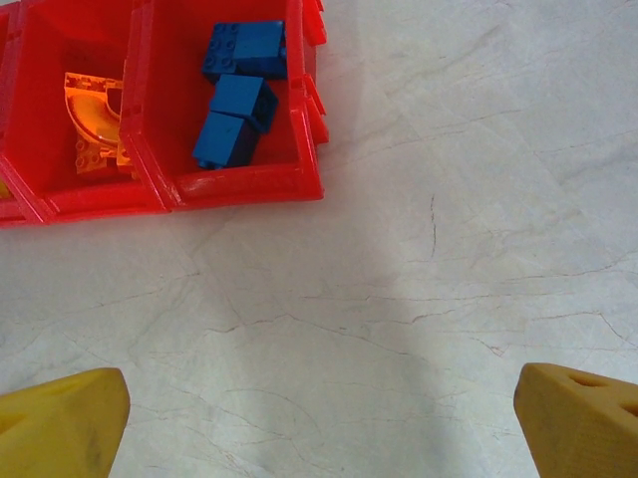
Q1. Sideways, where's the blue lego @ (242, 97) compared to the fingertips (millimetres)? No need to be exact.
A1. Centering the tool tip on the blue lego @ (242, 97) calls for a sideways translation of 57 mm to the left.

Q2. State the distance between the gripper fingertips and the blue brick @ (217, 62). Report lengths in millimetres. No need to be exact.
A2. The separation between the fingertips and the blue brick @ (217, 62) measures 300 mm.

Q3. How deep is the blue lego @ (242, 97) relative to the fingertips, in the gripper's pointing direction (millimetres)? No need to be exact.
A3. Only counting the approach direction, the blue lego @ (242, 97) is forward of the fingertip plane by 245 mm.

